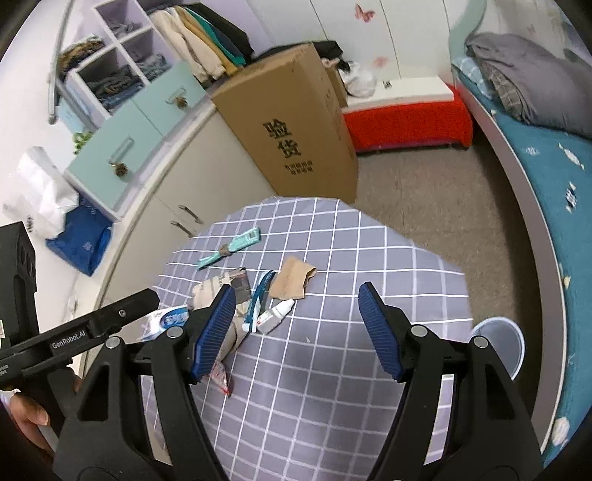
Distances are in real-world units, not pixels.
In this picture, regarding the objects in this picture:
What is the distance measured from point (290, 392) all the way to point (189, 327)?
0.219 m

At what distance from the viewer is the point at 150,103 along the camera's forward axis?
0.670 m

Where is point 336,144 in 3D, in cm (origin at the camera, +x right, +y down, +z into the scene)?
(17.2, -36.8, 95.6)

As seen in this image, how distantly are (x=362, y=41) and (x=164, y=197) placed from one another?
1.356 m

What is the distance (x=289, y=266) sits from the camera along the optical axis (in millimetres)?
308

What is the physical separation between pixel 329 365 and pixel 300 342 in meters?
0.048

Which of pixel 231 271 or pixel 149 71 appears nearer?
pixel 231 271

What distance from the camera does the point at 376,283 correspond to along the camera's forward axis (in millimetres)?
262

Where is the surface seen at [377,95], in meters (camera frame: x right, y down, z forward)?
(0.454, -0.750, 1.082)

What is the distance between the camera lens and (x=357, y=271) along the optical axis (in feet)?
0.924

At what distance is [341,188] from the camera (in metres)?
1.179

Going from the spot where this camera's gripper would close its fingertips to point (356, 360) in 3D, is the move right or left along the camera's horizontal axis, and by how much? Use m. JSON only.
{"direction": "right", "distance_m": 0.064}

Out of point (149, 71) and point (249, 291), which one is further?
point (149, 71)

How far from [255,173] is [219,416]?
3.608 ft

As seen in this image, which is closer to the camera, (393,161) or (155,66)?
(155,66)

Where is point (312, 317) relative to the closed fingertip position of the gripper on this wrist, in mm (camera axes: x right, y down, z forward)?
(18, 76, 142)

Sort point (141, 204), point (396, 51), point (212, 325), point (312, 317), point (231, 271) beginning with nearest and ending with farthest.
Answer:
1. point (212, 325)
2. point (312, 317)
3. point (231, 271)
4. point (141, 204)
5. point (396, 51)

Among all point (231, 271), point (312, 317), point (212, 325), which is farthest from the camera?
point (231, 271)

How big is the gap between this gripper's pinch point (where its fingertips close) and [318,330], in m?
0.158

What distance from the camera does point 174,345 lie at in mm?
64

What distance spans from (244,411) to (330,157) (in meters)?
1.010

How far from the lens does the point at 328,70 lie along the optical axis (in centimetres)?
97.4

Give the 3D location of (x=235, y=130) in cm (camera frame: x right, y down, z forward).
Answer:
(-29.2, -45.3, 97.1)

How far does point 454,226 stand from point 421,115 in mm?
620

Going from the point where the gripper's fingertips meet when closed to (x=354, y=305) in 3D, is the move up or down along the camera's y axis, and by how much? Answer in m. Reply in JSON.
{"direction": "down", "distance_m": 0.057}

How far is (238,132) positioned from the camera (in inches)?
38.46

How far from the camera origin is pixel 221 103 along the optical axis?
841mm
